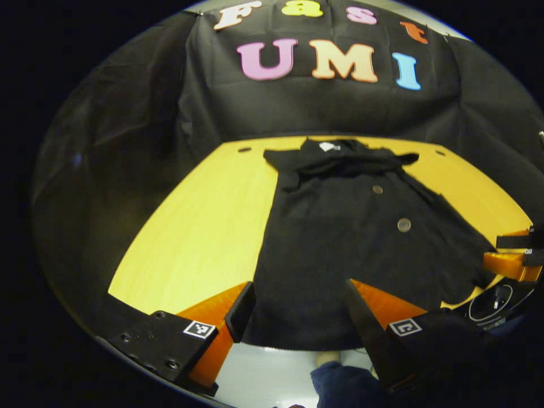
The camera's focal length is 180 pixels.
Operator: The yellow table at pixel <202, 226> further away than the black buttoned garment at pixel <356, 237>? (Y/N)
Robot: Y
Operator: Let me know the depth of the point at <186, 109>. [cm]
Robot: ~79.5cm
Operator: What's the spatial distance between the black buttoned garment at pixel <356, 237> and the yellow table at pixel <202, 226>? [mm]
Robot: ~249mm
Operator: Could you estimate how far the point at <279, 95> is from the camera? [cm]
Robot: ~75.3cm
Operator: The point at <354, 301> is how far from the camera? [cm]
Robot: ~10.0cm
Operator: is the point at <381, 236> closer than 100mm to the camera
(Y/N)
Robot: N
